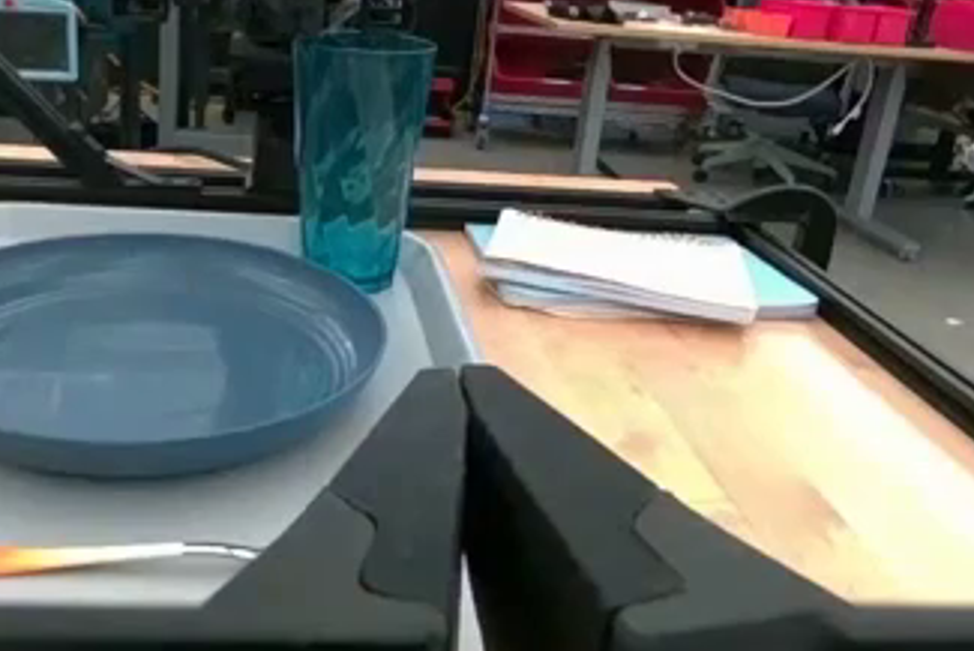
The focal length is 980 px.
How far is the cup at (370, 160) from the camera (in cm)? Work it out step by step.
Physical size ≈ 6.9 cm
Endpoints: (298, 160), (412, 160)
Size in pixels = 412 - 298 = 114 px
Depth = focal length · physical size / size in pixels = 980 · 6.9 / 114 = 59.3 cm
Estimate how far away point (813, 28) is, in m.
3.090
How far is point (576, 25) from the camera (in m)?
3.141
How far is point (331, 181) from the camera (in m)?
0.591
